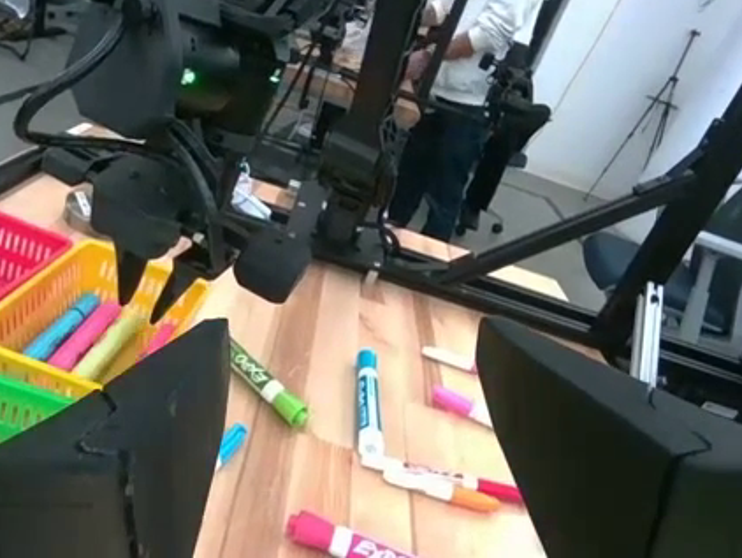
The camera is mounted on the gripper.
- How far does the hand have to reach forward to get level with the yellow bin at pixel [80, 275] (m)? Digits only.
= 0.336
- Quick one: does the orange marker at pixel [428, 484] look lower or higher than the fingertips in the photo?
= lower
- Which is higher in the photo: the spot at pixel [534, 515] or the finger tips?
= the finger tips
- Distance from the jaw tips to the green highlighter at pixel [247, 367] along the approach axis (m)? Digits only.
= 0.302
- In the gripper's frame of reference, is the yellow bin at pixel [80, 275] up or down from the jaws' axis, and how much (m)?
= 0.127 down
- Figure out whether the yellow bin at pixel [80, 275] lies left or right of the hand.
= left
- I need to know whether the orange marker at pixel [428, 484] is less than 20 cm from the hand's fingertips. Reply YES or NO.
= NO
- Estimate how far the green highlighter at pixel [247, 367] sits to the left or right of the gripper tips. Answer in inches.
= 2.4 left
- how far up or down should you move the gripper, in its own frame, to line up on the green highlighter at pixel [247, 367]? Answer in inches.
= 7.6 down
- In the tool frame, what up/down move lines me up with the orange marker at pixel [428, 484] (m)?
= 0.251 down
